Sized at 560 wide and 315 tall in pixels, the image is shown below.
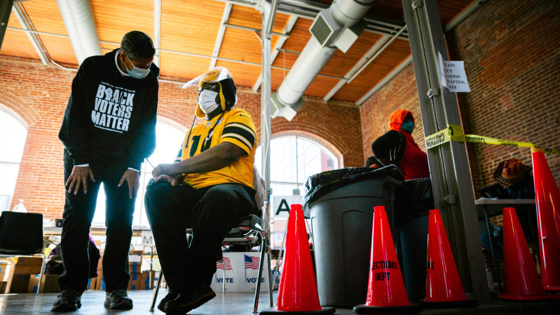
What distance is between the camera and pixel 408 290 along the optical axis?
2.12 m

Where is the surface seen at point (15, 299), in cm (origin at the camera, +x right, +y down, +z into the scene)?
(-209, 112, 284)

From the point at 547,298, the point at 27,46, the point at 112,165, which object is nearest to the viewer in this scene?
the point at 547,298

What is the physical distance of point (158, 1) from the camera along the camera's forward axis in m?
6.48

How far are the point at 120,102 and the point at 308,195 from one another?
1225 mm

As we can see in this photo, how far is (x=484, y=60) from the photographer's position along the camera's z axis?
641 cm

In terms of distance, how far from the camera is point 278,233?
955 centimetres

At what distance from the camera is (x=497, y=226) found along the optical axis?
189 inches

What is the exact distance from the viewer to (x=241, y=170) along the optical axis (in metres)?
1.75

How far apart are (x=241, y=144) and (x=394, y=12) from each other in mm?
6358

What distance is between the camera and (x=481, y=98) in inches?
254

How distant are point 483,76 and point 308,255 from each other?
628 centimetres

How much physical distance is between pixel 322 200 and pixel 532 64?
212 inches

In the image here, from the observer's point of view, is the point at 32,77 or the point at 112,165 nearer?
the point at 112,165

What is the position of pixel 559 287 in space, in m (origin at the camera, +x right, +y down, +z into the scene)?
(1.36, 0.63, 1.75)

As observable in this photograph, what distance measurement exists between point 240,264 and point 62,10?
197 inches

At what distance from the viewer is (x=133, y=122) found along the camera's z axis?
6.95 feet

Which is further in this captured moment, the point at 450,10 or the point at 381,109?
the point at 381,109

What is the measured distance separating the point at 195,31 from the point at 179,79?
6.56 feet

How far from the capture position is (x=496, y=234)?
4.03 meters

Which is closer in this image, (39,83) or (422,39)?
(422,39)

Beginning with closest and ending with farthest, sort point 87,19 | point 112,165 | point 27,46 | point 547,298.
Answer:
point 547,298
point 112,165
point 87,19
point 27,46

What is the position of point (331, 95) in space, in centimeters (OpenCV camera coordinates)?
(140, -168, 983)
